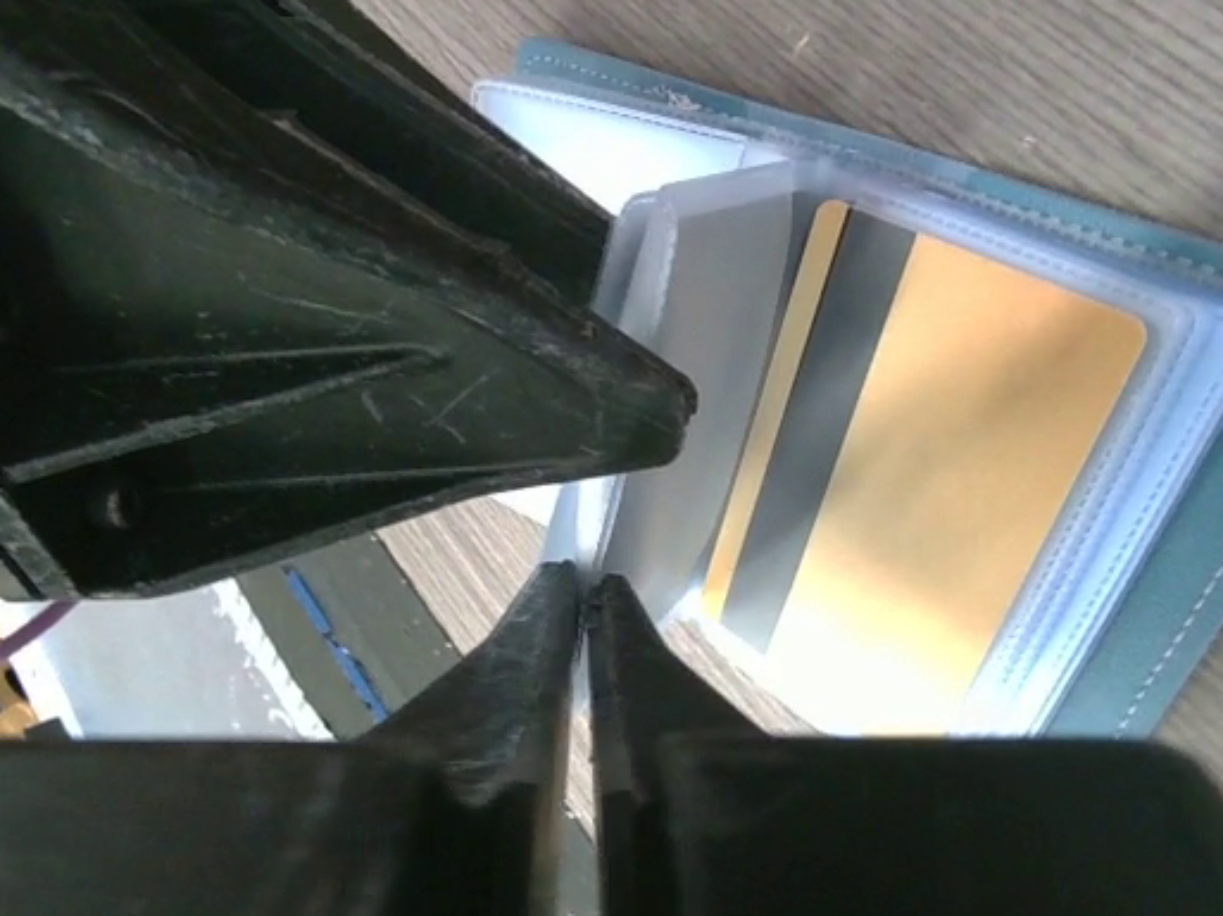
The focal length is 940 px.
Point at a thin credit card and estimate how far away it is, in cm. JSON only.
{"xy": [943, 386], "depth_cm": 14.2}
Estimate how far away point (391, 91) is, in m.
0.11
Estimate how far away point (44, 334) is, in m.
0.10
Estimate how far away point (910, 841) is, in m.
0.03
